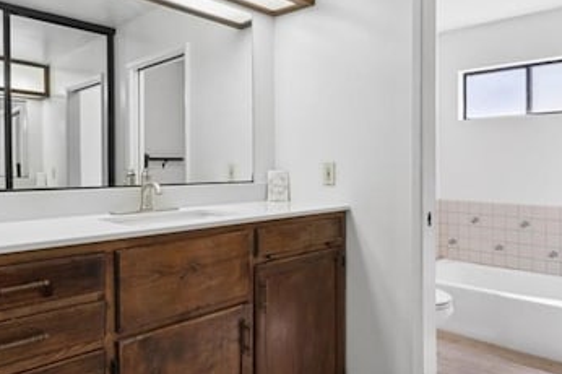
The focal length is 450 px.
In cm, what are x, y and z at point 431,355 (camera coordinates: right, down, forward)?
(67, 75, 193)

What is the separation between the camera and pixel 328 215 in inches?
82.5

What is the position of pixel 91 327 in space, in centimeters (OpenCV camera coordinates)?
(-51, 39, 142)

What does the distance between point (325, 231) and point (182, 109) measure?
0.91 metres

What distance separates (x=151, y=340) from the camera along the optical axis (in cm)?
153

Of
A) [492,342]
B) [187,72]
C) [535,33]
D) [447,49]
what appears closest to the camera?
[187,72]

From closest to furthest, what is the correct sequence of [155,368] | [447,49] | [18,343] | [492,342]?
1. [18,343]
2. [155,368]
3. [492,342]
4. [447,49]

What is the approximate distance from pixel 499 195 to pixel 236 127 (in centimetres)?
239

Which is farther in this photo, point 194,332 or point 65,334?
point 194,332

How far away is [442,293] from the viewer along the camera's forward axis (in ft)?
8.83

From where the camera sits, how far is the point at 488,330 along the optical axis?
2.78 metres

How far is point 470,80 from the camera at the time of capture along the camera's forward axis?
387 centimetres

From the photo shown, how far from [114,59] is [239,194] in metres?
0.83

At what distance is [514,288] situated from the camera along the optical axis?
3432 millimetres

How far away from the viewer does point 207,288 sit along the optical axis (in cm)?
166

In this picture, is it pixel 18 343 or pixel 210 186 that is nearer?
pixel 18 343

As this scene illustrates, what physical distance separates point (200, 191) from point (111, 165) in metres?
0.42

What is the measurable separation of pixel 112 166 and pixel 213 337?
0.87 m

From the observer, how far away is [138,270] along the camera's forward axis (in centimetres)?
150

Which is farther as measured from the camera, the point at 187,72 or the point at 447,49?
the point at 447,49

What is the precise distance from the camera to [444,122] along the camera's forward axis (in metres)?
3.99

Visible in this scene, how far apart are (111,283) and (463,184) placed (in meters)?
3.22

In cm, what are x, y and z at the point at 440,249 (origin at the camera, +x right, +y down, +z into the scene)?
(150, 59, 404)
